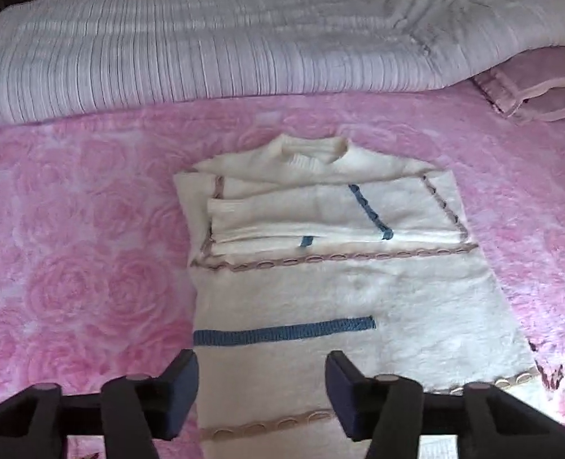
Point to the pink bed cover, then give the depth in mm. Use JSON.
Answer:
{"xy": [5, 258], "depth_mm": 537}

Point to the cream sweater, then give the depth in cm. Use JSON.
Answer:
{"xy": [344, 287], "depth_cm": 55.4}

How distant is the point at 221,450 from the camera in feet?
1.267

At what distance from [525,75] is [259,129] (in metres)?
0.717

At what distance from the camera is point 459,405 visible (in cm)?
8.6

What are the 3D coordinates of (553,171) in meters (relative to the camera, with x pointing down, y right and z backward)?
(-0.147, 0.648, -0.841)

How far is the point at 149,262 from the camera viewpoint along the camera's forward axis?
1.856 ft

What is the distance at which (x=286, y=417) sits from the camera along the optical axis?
0.420m

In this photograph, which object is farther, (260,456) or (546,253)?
(546,253)

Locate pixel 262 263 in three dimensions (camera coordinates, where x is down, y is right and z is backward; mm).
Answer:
(47, -27, -570)

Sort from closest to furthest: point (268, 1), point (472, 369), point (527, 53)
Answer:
point (472, 369) → point (527, 53) → point (268, 1)

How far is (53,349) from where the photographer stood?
0.451 metres

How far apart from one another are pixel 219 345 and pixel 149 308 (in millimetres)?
112

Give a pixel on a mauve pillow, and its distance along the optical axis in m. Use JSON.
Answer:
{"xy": [553, 83], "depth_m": 0.907}

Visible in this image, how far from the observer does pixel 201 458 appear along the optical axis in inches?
15.25

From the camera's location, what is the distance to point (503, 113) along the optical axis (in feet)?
3.198

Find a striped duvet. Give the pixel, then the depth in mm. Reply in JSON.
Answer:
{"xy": [180, 49], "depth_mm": 797}

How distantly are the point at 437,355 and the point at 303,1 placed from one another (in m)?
0.999

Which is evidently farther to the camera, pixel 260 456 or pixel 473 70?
pixel 473 70

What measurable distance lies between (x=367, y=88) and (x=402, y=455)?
937 millimetres

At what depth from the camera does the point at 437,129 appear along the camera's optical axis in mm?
875
